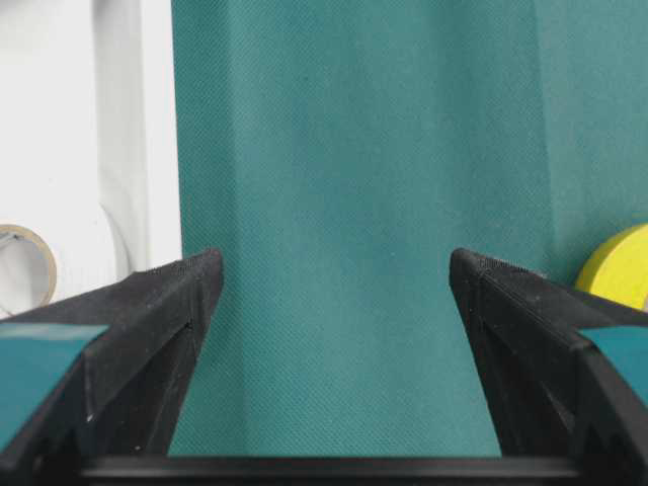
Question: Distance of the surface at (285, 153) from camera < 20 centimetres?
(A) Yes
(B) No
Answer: B

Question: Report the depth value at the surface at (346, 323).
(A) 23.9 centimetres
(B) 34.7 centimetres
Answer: A

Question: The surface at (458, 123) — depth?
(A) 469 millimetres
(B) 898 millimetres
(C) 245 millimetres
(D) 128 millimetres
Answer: C

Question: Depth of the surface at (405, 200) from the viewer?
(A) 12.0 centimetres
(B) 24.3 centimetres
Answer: B

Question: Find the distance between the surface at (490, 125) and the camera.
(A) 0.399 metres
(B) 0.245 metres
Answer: B

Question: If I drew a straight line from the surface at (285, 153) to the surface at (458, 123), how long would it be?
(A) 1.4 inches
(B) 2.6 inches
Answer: B

